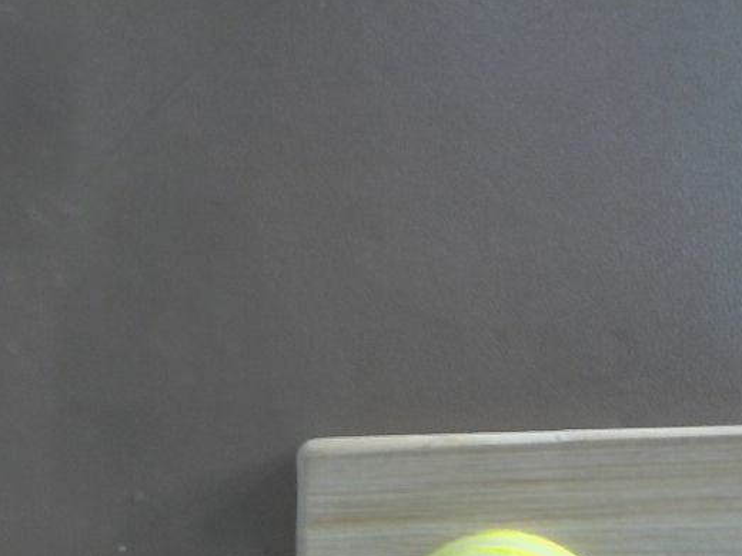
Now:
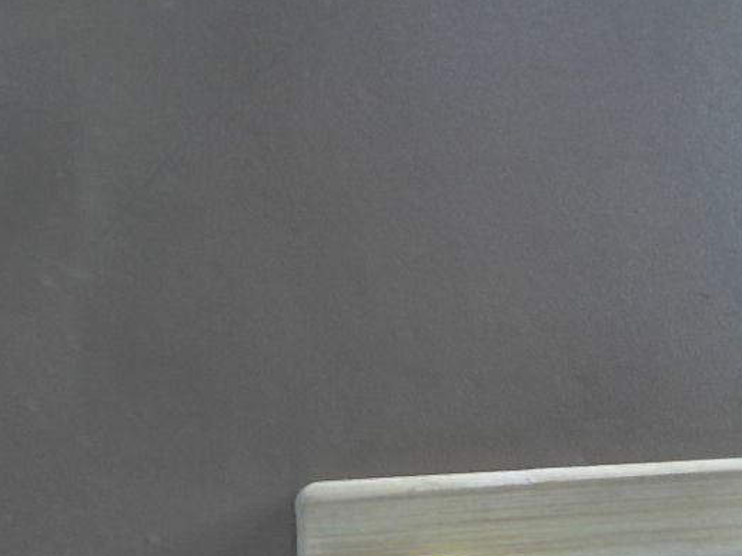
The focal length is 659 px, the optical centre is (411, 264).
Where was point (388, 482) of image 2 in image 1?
[401, 437]
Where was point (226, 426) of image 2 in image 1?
[223, 376]
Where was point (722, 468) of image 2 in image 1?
out of view
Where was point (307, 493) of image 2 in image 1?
[310, 448]
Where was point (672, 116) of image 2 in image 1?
[720, 55]
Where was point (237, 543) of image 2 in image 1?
[231, 504]
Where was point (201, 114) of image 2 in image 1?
[209, 44]
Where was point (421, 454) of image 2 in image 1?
[437, 411]
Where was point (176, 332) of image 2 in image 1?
[172, 274]
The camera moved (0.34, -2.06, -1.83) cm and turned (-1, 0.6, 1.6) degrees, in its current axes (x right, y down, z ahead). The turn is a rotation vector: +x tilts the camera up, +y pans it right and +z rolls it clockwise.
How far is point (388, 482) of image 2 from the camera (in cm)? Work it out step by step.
In image 1: (401, 437)
Lens distortion: small
With the camera's turn undone = (401, 437) rotated by (1, -0.6, -1.6) degrees = (399, 425)
Shift in y = 425 - 482 = -57 px
Pixels from centre = 425 - 264 = 161 px
Depth = (focal length × move down - pixels from centre × move ahead) / shift = (659 × (-2.06) - 161 × (-1.83)) / (-57) = (-1357.54 - (-294.63)) / (-57) = -1062.91 / (-57) = 18.6 cm
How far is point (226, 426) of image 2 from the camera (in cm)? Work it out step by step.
In image 1: (223, 376)
Lens distortion: small
With the camera's turn undone = (223, 376) rotated by (1, -0.6, -1.6) degrees = (219, 370)
Shift in y = 370 - 426 = -56 px
Pixels from centre = 370 - 264 = 106 px
Depth = (focal length × move down - pixels from centre × move ahead) / shift = (659 × (-2.06) - 106 × (-1.83)) / (-56) = (-1357.54 - (-193.98)) / (-56) = -1163.56 / (-56) = 20.8 cm
